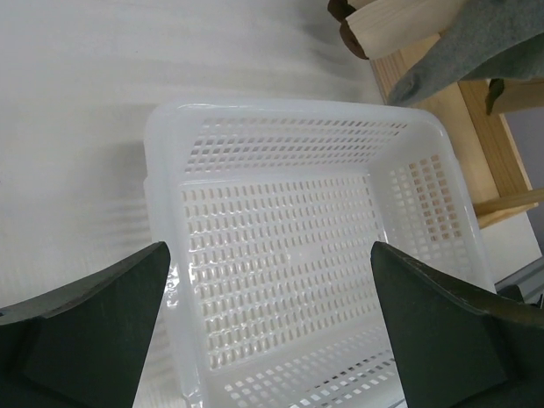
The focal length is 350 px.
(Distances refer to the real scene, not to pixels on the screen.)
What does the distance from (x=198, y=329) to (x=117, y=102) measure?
22.4 centimetres

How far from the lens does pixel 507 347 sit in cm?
6.3

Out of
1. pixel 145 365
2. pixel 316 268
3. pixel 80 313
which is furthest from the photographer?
pixel 316 268

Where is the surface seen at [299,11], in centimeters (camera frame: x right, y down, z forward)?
(3.7, -26.1, 46.7)

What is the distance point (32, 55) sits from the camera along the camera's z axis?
0.30 metres

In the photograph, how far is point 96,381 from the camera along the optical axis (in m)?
0.09

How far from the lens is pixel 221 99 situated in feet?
0.87

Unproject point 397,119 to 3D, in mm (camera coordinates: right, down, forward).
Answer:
(137, -93, 376)

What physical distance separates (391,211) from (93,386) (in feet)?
1.36

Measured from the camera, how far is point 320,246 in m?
0.39

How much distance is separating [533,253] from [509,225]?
7.3cm

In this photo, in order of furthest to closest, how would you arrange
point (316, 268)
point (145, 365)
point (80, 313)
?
point (316, 268) → point (145, 365) → point (80, 313)

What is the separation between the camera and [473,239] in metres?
0.38

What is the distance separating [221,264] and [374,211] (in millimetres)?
226

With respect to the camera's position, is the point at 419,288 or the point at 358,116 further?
the point at 358,116

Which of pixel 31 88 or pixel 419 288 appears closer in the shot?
pixel 419 288

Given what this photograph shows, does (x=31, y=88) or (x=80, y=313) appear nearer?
(x=80, y=313)

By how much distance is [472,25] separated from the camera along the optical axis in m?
0.36

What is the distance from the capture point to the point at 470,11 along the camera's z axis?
357 mm

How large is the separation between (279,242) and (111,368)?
273 mm

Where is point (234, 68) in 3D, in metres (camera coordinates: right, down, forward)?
(-0.043, -0.155, 0.395)

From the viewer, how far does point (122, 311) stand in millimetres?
104

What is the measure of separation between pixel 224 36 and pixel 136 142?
0.17 meters
